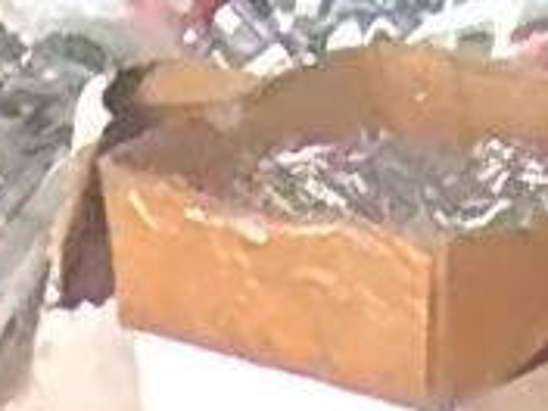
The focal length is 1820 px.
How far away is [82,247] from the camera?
70.6 cm

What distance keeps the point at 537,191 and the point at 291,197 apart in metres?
0.09

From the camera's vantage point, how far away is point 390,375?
22.51 inches

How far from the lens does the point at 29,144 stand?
931 millimetres

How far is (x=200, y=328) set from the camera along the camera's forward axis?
2.035ft

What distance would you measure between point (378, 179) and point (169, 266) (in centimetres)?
12.5

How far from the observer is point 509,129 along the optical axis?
2.389ft

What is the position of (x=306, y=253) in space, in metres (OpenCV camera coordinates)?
(0.011, 0.015, 0.582)

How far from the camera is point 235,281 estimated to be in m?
0.60

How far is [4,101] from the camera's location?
39.20 inches

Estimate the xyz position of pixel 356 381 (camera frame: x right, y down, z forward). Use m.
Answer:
(0.027, 0.057, 0.582)

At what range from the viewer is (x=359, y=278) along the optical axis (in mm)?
570

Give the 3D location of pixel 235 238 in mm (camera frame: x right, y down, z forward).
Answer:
(-13, 11, 598)

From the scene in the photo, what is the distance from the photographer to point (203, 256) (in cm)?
61.0

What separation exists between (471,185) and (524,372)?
0.406 feet
